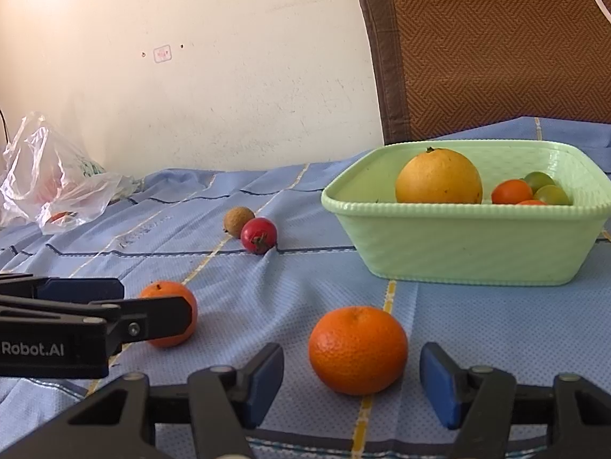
If the image were flipped top-to-bottom, would the big yellow-orange fruit at [440, 175] lie to the right or left of the brown round fruit at [238, 216]? Format: JSON
Answer: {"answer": "right"}
From this camera angle, which side of the big yellow-orange fruit at [440, 175] should you avoid searching to find the brown round fruit at [238, 216]: right or left? Format: JSON
Answer: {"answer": "right"}
